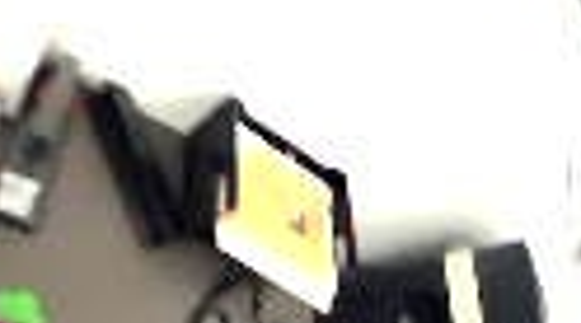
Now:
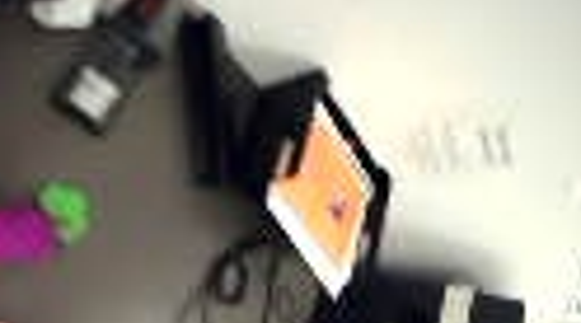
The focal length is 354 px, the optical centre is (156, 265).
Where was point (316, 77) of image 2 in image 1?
[230, 105]
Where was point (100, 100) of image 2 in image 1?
[24, 198]
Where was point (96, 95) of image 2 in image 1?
[18, 195]
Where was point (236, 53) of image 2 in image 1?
[146, 109]
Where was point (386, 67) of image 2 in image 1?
[291, 70]
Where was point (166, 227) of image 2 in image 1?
[127, 300]
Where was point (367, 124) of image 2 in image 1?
[298, 128]
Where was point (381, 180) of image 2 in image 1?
[336, 180]
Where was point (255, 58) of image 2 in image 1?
[167, 108]
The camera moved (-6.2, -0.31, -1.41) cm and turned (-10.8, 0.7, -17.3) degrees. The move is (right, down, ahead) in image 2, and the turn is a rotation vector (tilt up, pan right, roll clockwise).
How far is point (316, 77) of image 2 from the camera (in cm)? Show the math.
Match in image 1: (230, 105)
Lens distortion: too large to triangulate
Depth by eye ≈ 51.2 cm
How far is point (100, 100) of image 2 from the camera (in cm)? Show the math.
Match in image 1: (24, 198)
Lens distortion: too large to triangulate
Depth by eye ≈ 42.8 cm
